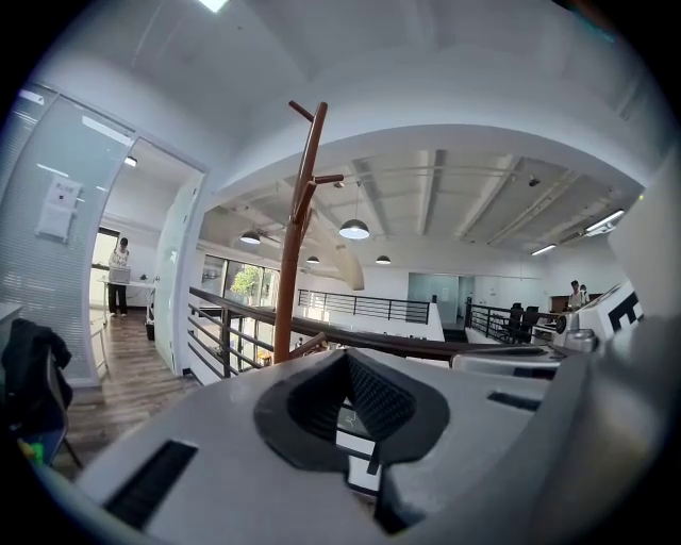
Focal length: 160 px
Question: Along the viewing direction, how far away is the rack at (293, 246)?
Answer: ~0.31 m.

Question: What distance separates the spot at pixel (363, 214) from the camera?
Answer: ~4.90 m.

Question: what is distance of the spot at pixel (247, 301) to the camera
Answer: ~5.64 m.

